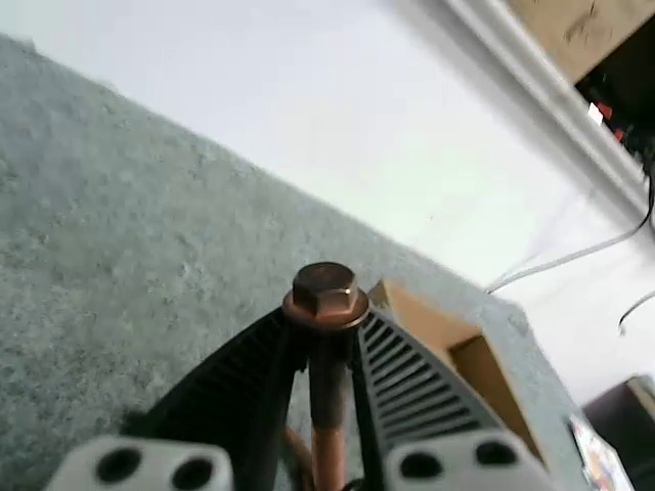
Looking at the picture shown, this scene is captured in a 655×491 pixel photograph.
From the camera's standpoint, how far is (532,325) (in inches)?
34.60

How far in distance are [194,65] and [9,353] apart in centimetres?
30.4

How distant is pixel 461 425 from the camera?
0.086 metres

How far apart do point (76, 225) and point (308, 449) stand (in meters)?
0.188

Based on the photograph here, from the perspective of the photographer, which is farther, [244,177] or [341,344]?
[244,177]

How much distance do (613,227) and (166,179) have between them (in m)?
0.721

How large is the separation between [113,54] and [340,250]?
276 mm

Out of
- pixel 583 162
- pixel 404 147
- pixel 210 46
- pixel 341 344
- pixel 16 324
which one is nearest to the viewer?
pixel 341 344

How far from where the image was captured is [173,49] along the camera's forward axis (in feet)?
1.329

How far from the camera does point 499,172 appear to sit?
61.2 centimetres

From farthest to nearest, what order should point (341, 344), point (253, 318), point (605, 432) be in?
1. point (605, 432)
2. point (253, 318)
3. point (341, 344)

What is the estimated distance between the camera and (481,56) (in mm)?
490

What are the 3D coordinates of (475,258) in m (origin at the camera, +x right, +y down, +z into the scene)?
(0.229, 0.019, 0.716)

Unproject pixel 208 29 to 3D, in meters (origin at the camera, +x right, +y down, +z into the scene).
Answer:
(-0.103, -0.188, 0.402)

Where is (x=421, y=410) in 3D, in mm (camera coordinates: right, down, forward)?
(18, 32, 90)

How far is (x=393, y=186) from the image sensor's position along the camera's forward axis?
1.901 feet

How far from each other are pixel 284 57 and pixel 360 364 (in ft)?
1.289

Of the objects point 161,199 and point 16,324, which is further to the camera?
point 161,199

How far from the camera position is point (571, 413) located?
624 mm

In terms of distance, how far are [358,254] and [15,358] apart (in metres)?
0.364

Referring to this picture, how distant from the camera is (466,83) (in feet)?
1.665

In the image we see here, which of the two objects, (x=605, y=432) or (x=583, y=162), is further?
(x=605, y=432)

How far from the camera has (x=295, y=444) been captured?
261 mm
